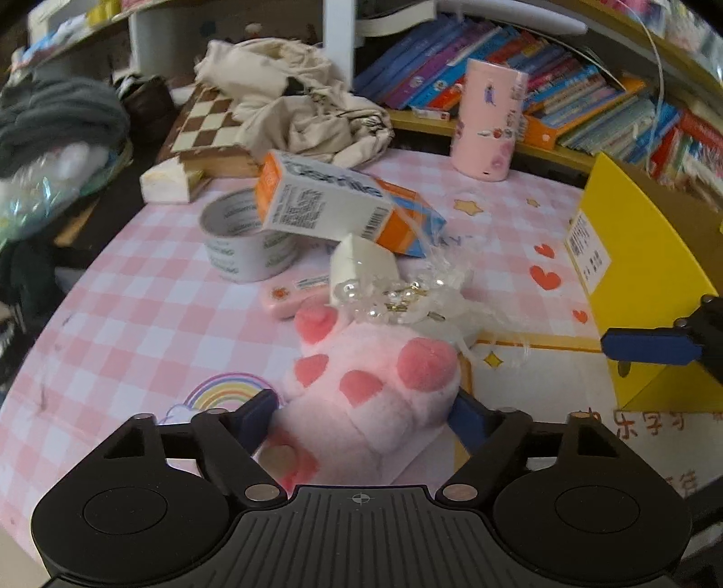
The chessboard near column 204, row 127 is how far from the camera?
35.2cm, roughly.
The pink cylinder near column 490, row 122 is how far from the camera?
34.8cm, roughly.
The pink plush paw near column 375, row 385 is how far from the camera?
11.8cm, roughly.
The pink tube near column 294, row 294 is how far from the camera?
22.4cm, roughly.
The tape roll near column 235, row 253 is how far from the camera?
23.6cm, roughly.
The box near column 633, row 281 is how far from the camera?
19.8cm, roughly.
